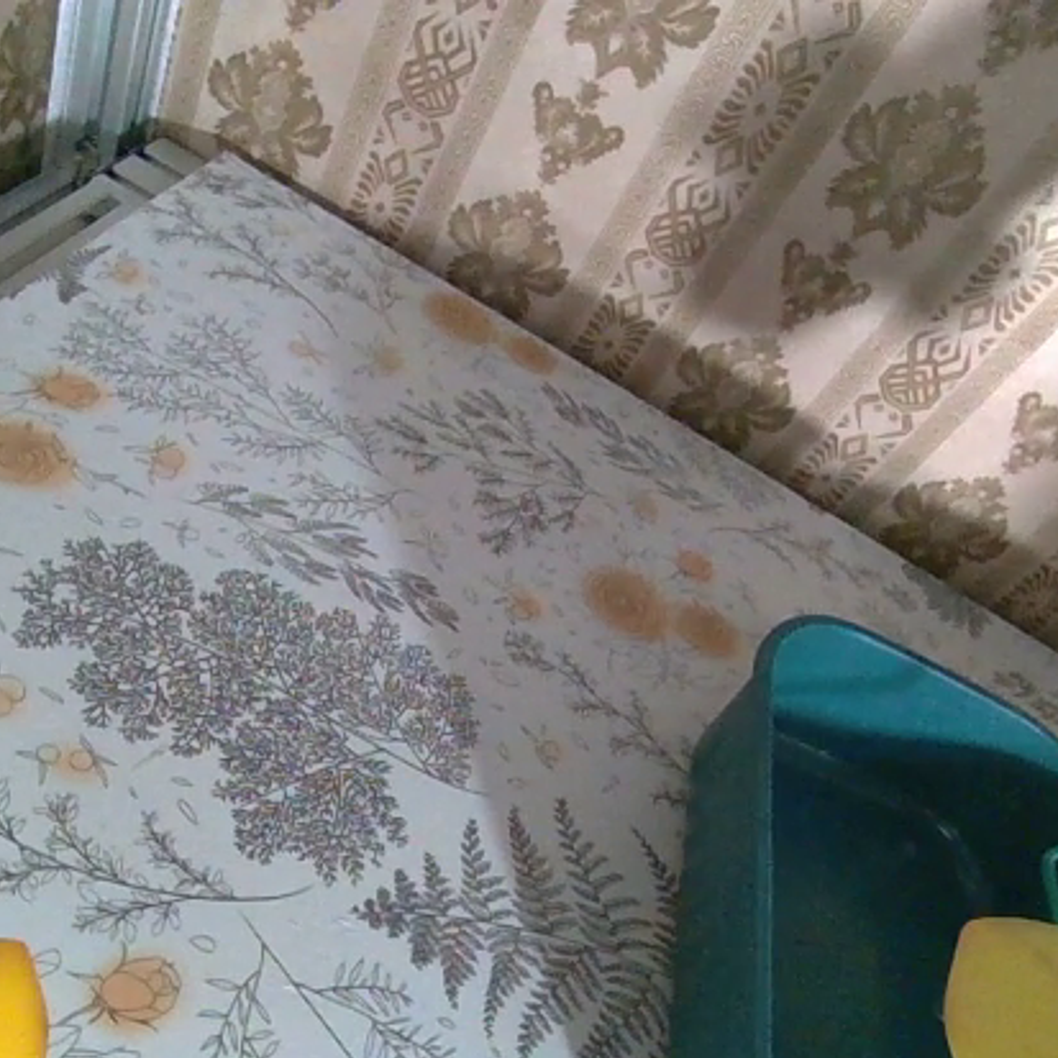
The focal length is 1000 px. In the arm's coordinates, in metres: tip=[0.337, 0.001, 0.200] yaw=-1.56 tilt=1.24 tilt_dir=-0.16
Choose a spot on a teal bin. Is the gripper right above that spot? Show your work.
Teal bin: pixel (872, 805)
Going straight down, the gripper lands: below the picture
Gap right in the picture ≈ 0.254 m
Gap up in the picture ≈ 0.181 m
Picture right, in the arm's axes = (cos(yaw), sin(yaw)) = (cos(-1.56), sin(-1.56)) = (0.011, -1.000)
Picture up, in the arm's axes = (-sin(yaw), cos(yaw)) = (1.000, 0.011)
Move = gap right × picture right + gap up × picture up = 0.254 × (0.011, -1.000) + 0.181 × (1.000, 0.011) = (0.184, -0.252) m
New position = tip + move = (0.337, 0.001) + (0.184, -0.252) = (0.521, -0.251) m
Distance to move = √(0.184² + (-0.252)²) = 0.312 m
Lined up (within 0.02 m)? 0.312 ≥ 0.02, so no
